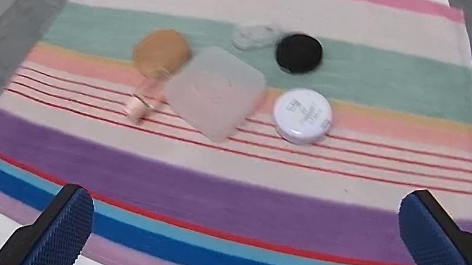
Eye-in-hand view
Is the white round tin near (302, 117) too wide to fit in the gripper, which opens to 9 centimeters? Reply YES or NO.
NO

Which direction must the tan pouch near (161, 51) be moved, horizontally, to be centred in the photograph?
right

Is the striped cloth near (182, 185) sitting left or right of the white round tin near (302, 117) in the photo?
left

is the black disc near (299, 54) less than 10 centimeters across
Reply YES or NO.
YES

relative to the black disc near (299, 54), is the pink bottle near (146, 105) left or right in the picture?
left

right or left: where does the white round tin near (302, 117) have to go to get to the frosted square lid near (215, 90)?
left

